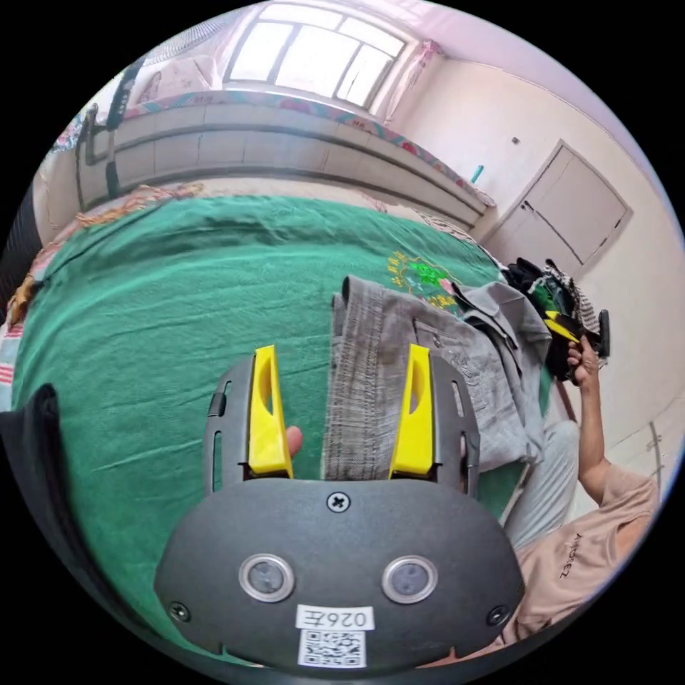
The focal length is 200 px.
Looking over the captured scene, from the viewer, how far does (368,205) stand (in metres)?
0.683

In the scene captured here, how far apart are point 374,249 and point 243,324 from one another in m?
0.388

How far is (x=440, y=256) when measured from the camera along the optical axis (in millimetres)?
641

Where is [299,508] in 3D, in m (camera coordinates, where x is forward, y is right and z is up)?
(0.043, -0.012, -0.043)

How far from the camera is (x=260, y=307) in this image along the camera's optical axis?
0.893ft

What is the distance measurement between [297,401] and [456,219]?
299.1 centimetres

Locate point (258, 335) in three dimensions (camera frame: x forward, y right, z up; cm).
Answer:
(24.9, -11.5, 1.9)

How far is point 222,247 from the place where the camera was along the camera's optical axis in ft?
1.044

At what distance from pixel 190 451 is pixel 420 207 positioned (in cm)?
242.7

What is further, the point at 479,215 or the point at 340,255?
the point at 479,215

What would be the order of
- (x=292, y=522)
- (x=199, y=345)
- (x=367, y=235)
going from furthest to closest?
(x=367, y=235), (x=199, y=345), (x=292, y=522)

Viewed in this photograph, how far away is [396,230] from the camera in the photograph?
0.581 meters

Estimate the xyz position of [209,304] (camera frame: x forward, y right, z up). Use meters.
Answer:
(0.245, -0.196, 0.064)

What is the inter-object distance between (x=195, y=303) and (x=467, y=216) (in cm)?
316.6

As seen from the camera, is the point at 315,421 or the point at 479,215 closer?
the point at 315,421

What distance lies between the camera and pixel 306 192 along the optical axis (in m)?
0.571

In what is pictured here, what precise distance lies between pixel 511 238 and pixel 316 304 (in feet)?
10.491

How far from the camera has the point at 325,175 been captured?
109.9 cm

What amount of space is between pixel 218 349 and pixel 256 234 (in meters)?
0.282

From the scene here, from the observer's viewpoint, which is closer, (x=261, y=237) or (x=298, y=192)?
(x=261, y=237)

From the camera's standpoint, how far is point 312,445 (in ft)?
0.673

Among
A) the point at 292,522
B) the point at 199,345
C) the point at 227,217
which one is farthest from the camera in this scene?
the point at 227,217

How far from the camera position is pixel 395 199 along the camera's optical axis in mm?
1523
